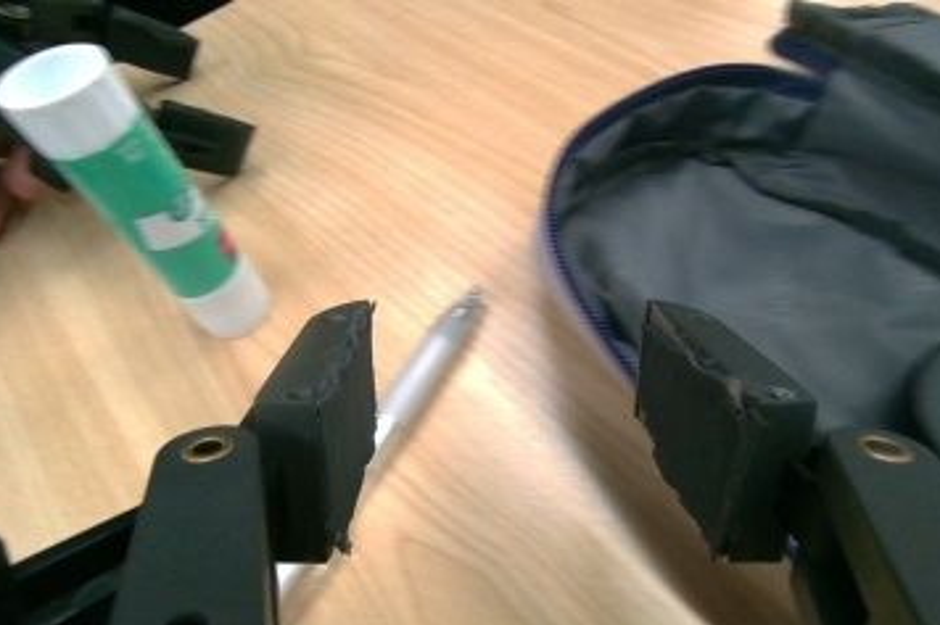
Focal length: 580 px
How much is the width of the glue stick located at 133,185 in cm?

Probably around 2.5 centimetres.

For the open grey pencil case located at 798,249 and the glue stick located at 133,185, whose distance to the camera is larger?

The open grey pencil case is further.

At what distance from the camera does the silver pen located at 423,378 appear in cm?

About 17.3 centimetres.

